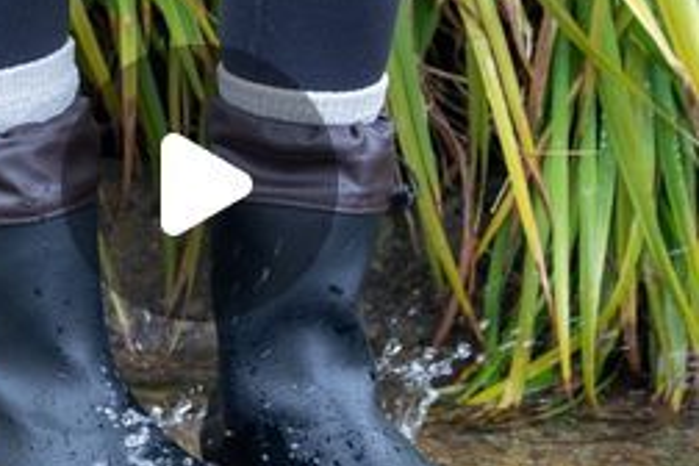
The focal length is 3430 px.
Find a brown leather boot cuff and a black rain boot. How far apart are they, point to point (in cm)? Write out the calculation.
Brown leather boot cuff: at (312, 162), depth ≈ 205.7 cm
Black rain boot: at (325, 356), depth ≈ 208.6 cm
Difference in the image plane ≈ 11.8 cm
Depth difference = 208.6 − 205.7 = 2.9 cm
Total distance = √(difference in the image plane² + depth difference²) = √(11.8² + 2.9²) = 12.2 cm
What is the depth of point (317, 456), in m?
2.053
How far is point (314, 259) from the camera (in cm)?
206.9
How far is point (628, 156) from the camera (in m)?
2.347
